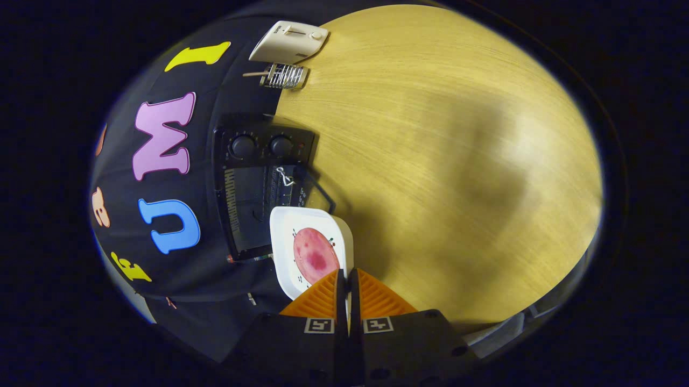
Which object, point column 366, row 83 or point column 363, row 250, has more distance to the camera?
Point column 363, row 250.
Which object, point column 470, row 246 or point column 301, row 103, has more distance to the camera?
Point column 301, row 103.
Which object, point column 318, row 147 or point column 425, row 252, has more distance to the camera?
Point column 318, row 147.
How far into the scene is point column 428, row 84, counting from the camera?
Roughly 156 mm.
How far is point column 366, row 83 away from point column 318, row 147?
Roughly 161 mm.
